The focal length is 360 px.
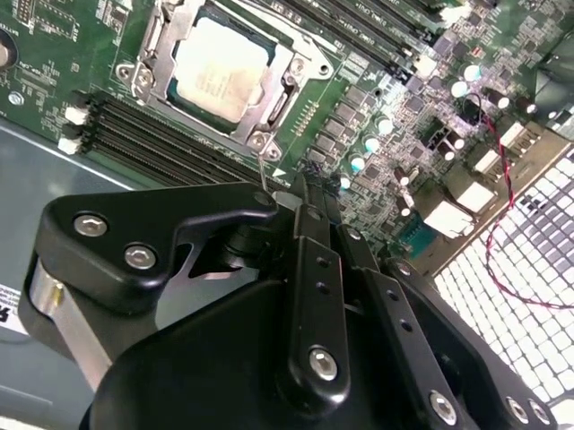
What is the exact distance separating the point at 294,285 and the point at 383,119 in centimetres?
14.2

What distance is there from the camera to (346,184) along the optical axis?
21.5 centimetres

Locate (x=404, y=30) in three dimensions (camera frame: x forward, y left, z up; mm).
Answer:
(174, -59, 90)

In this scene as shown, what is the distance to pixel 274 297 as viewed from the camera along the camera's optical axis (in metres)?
0.082

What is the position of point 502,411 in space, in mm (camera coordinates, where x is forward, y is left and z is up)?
(74, -46, -42)

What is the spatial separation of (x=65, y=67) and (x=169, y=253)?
179 mm

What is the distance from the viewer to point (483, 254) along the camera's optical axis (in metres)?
0.187

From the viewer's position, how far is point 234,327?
0.070 m

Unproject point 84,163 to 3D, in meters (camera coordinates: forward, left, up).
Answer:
(0.220, 0.125, 0.031)

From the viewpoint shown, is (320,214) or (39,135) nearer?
(320,214)

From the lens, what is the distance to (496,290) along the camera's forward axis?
0.169m

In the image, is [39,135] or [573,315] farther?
[39,135]

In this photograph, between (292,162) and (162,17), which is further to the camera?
(292,162)

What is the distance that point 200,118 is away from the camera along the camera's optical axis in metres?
0.203

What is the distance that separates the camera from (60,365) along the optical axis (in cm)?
13.0

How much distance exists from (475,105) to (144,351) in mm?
196

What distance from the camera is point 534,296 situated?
0.151 metres

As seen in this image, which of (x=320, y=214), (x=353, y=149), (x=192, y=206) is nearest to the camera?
(x=192, y=206)

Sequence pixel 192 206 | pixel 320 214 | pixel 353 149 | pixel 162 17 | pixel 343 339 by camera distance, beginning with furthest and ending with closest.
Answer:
pixel 353 149 > pixel 162 17 > pixel 320 214 > pixel 192 206 > pixel 343 339

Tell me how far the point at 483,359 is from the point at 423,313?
1.9cm

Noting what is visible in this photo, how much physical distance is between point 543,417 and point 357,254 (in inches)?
2.28

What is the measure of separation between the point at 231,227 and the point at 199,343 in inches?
1.77

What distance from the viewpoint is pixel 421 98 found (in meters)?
0.194
